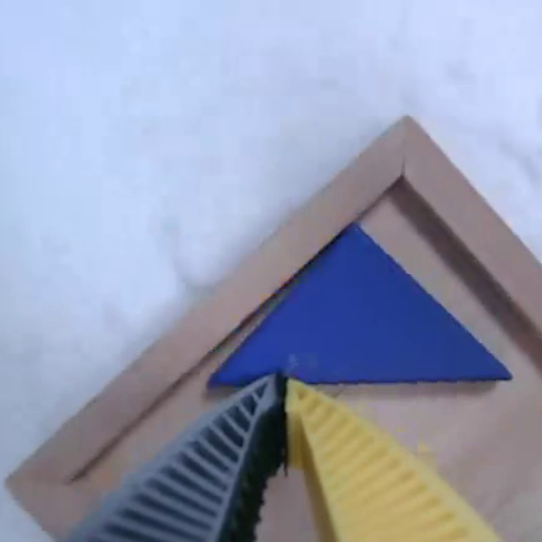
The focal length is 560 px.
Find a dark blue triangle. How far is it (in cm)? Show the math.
Position in the image: (362, 324)
Endpoints: (355, 225), (359, 381)
Span in pixels = sqrt((359 - 355)^2 + (381 - 225)^2) = 156 px
Actual span ≈ 3.6 cm
Distance = focal length * actual span / span in pixels = 560 * 3.6 / 156 = 12.9 cm
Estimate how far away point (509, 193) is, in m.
0.131
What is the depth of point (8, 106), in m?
0.128
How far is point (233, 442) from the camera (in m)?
0.109
